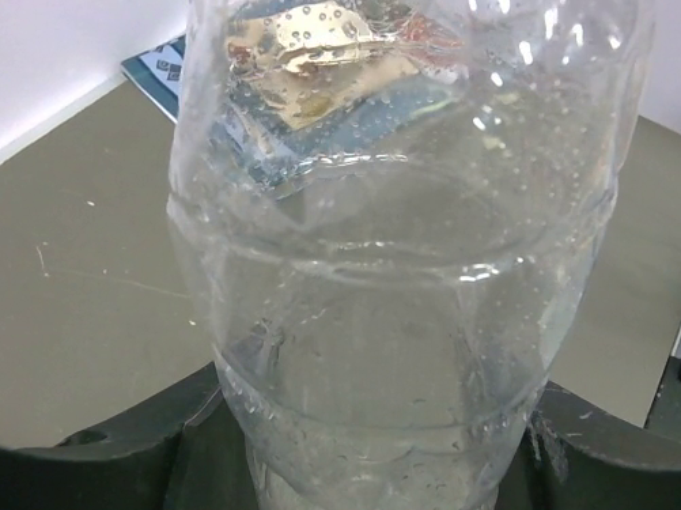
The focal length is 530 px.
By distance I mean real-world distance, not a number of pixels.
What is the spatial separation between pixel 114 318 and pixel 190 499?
47.0 cm

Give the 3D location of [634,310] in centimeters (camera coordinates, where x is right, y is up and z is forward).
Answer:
(31.0, -5.9, 54.1)

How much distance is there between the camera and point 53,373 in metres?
0.473

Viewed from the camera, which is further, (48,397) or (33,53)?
(33,53)

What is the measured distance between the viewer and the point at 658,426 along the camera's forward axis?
470 millimetres

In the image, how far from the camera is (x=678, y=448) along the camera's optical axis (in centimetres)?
6.7

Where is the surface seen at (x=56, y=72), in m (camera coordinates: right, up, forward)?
(-0.333, 0.214, 0.641)

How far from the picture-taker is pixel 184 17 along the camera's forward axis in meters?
0.758

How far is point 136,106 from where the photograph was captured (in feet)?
2.186

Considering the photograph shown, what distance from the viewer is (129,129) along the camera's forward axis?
643 mm

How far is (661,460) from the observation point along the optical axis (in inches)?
2.31

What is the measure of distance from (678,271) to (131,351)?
579 millimetres

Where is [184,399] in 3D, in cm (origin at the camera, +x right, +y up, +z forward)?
(-2.7, -2.5, 9.3)

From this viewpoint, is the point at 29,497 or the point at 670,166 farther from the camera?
the point at 670,166

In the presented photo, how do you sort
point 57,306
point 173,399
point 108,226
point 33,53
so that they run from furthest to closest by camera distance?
1. point 33,53
2. point 108,226
3. point 57,306
4. point 173,399

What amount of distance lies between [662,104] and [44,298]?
0.792 m

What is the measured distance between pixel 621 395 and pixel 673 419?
0.049 m

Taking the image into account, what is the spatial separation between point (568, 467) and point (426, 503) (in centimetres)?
1.9

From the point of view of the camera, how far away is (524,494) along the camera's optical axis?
8.4cm

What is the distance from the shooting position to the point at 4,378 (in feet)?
1.539

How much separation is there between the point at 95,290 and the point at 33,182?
16.4cm

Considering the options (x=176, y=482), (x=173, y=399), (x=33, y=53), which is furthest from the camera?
(x=33, y=53)

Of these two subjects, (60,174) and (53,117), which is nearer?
(60,174)
